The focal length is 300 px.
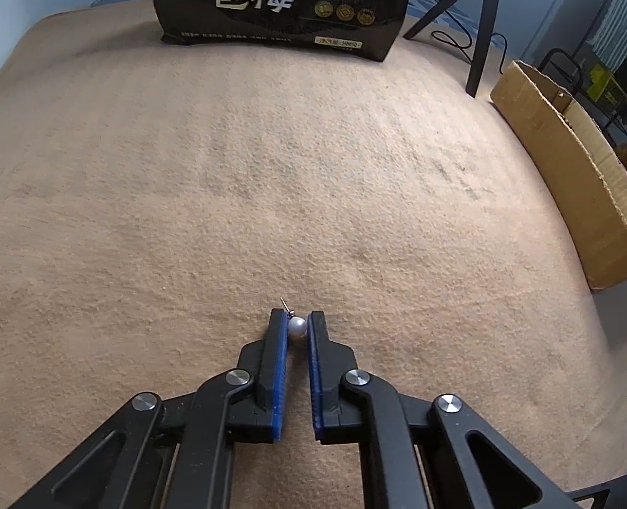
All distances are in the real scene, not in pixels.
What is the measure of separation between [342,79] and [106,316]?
24.0 cm

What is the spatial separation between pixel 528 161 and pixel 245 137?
274 mm

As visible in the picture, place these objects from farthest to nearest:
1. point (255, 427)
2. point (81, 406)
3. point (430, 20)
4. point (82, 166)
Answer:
point (430, 20) > point (82, 166) > point (81, 406) > point (255, 427)

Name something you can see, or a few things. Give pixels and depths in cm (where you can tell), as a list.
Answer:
- tan blanket (196, 180): 15.0 cm
- tripod (484, 19): 22.3 cm
- long cardboard box (576, 169)

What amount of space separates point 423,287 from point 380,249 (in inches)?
1.19

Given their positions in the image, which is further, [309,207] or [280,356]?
[309,207]

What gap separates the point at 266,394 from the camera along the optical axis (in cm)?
7.4

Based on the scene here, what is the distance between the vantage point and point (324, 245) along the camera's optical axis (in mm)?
149

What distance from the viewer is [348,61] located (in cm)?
24.1

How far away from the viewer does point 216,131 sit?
16.8 centimetres

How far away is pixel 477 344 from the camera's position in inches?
5.55

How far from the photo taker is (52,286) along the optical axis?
10.6 cm

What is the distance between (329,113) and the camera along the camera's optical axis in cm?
19.6

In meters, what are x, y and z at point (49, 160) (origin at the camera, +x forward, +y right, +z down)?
(0.133, -0.174, -0.061)

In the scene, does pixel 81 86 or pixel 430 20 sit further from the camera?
pixel 430 20

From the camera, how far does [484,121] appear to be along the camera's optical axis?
0.25 m

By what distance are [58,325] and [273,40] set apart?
0.926 feet

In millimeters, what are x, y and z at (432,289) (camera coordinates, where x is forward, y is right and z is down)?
(150, 63, 19)
